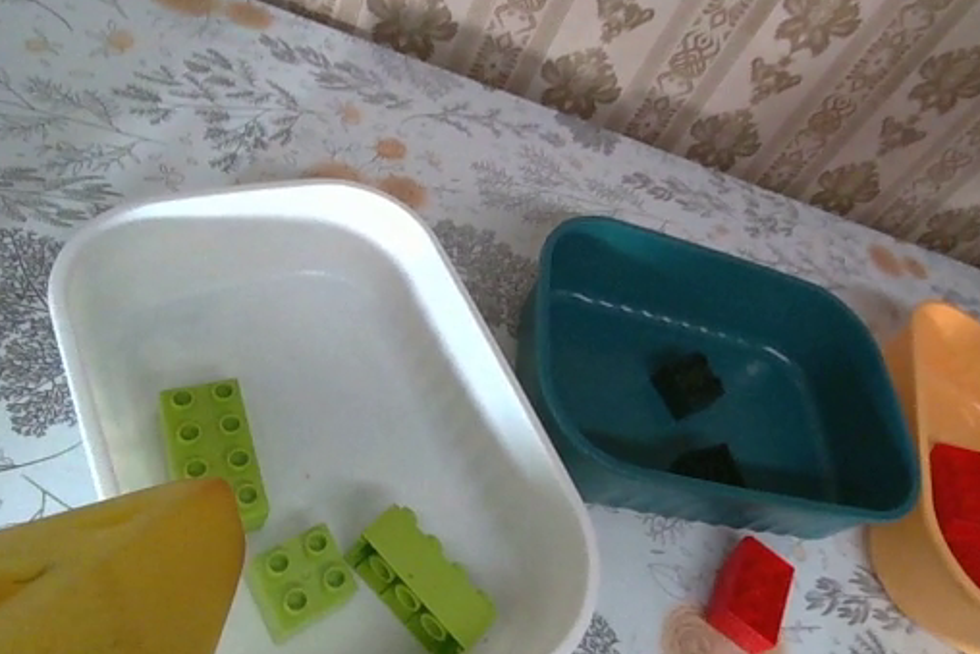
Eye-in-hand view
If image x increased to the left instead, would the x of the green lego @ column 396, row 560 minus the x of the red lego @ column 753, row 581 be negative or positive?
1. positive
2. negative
1.
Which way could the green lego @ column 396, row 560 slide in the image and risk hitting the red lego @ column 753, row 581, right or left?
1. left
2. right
2.
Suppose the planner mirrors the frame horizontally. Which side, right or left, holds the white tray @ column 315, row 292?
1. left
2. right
2.
